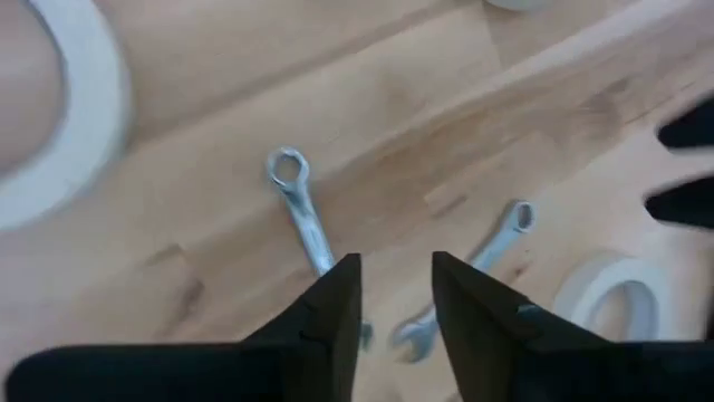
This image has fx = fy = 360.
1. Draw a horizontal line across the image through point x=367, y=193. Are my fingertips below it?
yes
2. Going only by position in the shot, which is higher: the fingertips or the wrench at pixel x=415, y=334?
the fingertips
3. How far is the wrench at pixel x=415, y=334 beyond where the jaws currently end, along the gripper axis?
~8.4cm
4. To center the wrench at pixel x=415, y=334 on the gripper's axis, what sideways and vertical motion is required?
2.5cm right, then 9.9cm down
